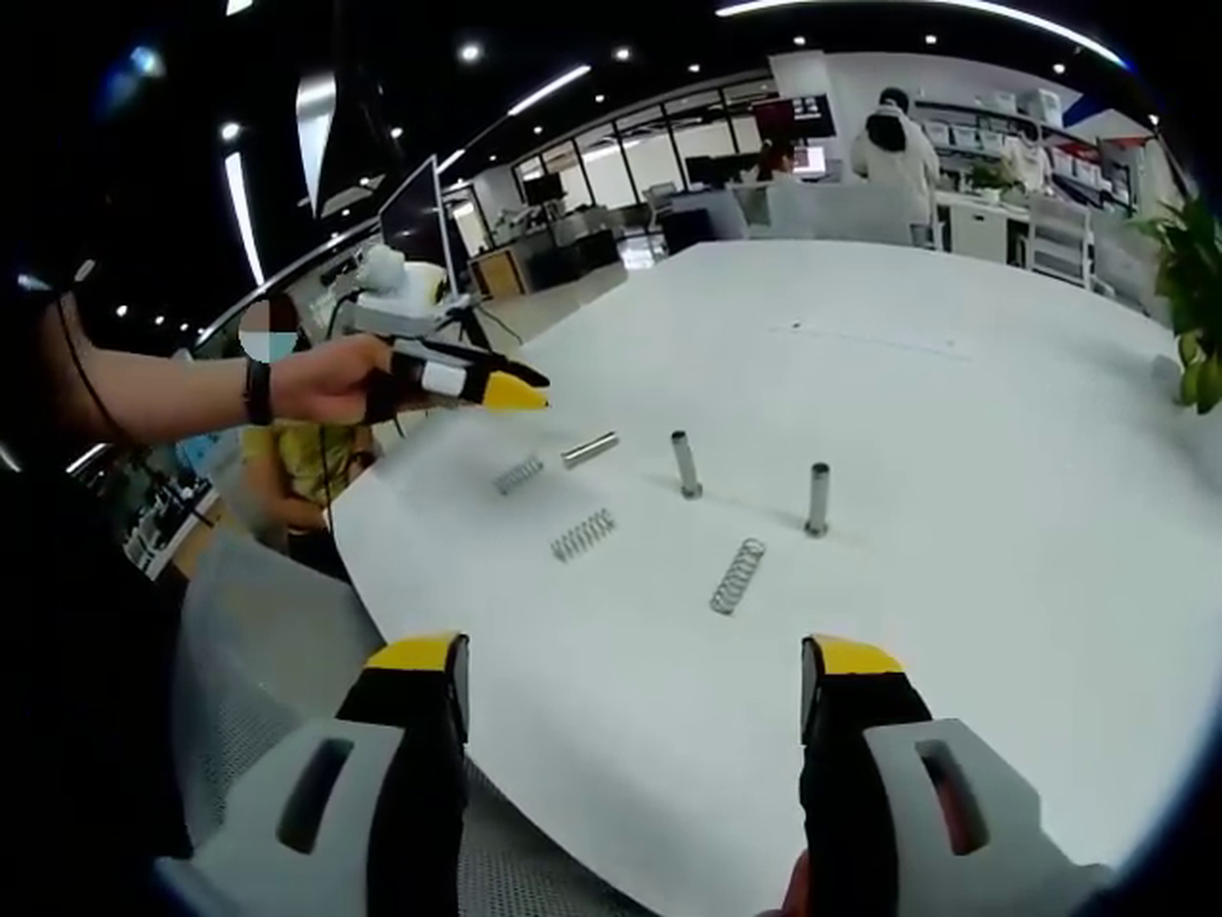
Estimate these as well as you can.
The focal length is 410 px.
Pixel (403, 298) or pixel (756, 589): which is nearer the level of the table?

pixel (756, 589)

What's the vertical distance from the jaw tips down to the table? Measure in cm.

10.3 cm

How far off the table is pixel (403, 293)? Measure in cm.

21.6 cm

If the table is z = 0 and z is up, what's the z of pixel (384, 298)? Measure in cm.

22.1 cm

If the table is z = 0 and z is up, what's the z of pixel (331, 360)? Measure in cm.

20.1 cm

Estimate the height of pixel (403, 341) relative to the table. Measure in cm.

18.1 cm

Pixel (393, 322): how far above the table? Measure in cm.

19.9 cm

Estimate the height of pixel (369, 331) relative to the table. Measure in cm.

20.3 cm

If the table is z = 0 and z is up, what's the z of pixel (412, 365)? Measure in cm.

16.4 cm

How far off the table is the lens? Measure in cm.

22.7 cm

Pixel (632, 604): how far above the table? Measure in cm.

0.0 cm

